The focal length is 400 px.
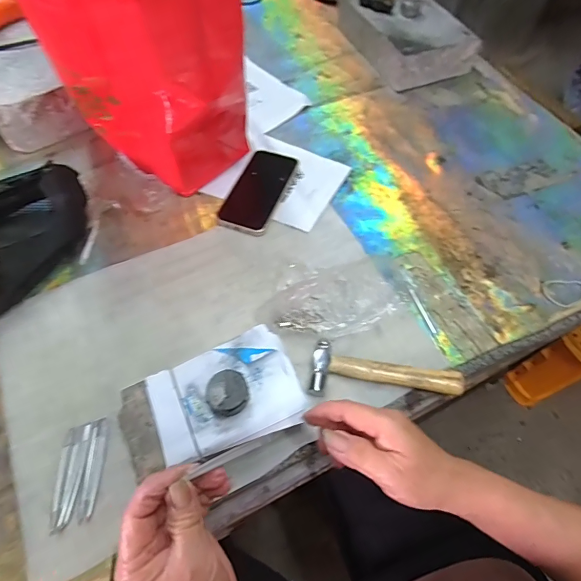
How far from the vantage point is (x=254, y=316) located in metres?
0.47

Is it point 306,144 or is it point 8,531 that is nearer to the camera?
point 8,531

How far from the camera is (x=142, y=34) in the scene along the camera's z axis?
373 millimetres

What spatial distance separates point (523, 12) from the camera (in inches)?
54.40

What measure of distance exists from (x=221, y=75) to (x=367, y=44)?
1.198 feet

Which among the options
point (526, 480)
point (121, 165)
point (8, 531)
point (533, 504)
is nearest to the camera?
point (533, 504)

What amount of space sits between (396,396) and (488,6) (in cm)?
150.3

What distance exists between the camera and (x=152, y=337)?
1.502 ft

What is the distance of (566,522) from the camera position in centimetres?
28.9

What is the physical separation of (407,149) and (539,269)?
256 millimetres

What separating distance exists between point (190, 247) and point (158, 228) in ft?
0.20

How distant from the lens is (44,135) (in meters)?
0.58

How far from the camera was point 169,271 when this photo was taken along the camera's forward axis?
0.50 m

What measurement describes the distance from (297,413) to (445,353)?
7.40 inches

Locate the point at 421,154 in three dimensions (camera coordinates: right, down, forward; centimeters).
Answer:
(20.0, -20.7, 61.5)

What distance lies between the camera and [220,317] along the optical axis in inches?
18.63

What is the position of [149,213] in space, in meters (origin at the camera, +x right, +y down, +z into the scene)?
(-0.190, -0.103, 0.543)

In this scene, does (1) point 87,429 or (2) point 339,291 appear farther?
(2) point 339,291

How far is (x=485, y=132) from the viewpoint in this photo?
65.9 centimetres

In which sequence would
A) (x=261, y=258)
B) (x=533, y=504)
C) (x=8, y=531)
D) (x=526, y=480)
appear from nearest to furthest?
(x=533, y=504) → (x=8, y=531) → (x=261, y=258) → (x=526, y=480)

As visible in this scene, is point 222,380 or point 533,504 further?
point 222,380

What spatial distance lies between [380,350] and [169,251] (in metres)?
0.29

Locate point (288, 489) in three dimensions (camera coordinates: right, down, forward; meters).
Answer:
(-0.002, 0.193, 0.393)
